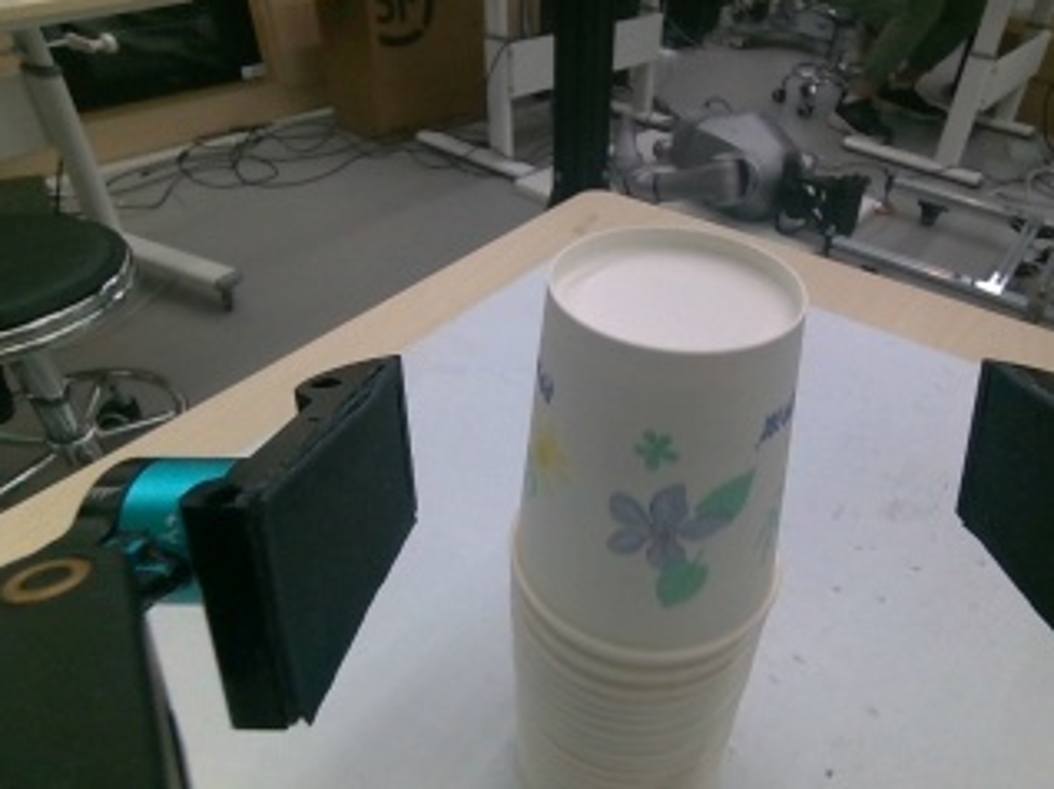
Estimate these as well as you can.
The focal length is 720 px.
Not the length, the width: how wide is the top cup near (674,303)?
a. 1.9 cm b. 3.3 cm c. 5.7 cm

c

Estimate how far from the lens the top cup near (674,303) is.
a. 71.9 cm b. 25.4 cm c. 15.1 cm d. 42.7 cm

c

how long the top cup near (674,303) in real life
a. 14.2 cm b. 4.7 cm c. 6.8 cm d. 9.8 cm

d

